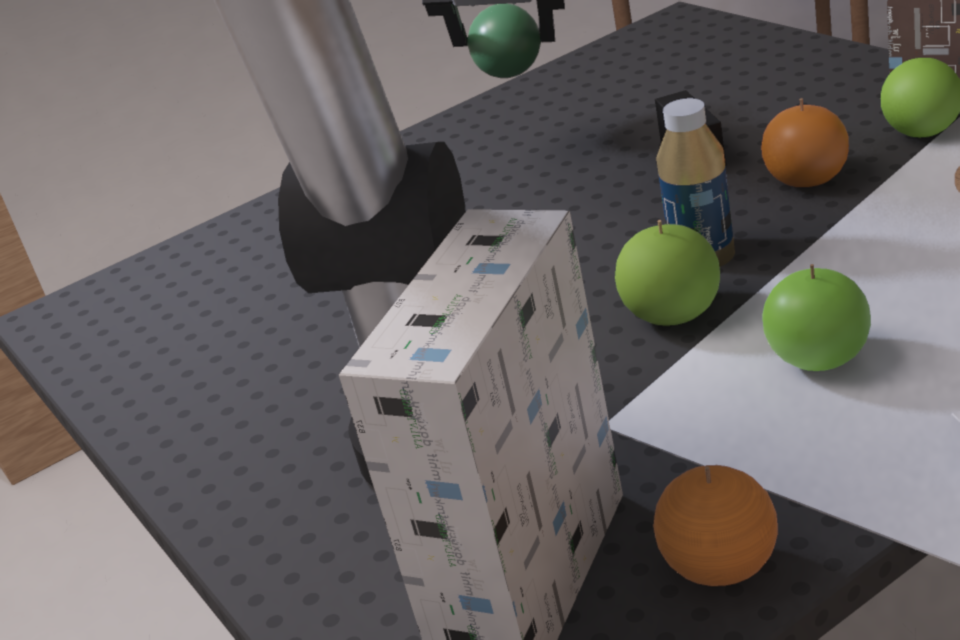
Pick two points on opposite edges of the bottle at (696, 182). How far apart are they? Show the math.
Actual size ≈ 4.9 cm
Edges: (661, 187), (726, 179)
Size in the image = √((726 − 661)² + (187 − 179)²) = 65 px
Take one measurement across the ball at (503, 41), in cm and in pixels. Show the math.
Actual size ≈ 6.4 cm
Edges: (468, 41), (539, 41)
Size in the image = 539 − 468 = 71 px
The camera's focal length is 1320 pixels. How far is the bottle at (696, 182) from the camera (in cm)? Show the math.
Distance = focal length × actual size ÷ size in the image = 1320 × 4.9 ÷ 65 = 99.5 cm
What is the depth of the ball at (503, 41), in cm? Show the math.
Distance = focal length × actual size ÷ size in the image = 1320 × 6.4 ÷ 71 = 119.0 cm
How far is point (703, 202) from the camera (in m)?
0.992
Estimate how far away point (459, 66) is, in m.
3.223
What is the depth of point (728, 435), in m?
0.846
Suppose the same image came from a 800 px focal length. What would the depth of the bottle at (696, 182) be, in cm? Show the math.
Distance = focal length × actual size ÷ size in the image = 800 × 4.9 ÷ 65 = 60.3 cm
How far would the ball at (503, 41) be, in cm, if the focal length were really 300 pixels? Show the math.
Distance = focal length × actual size ÷ size in the image = 300 × 6.4 ÷ 71 = 27.0 cm
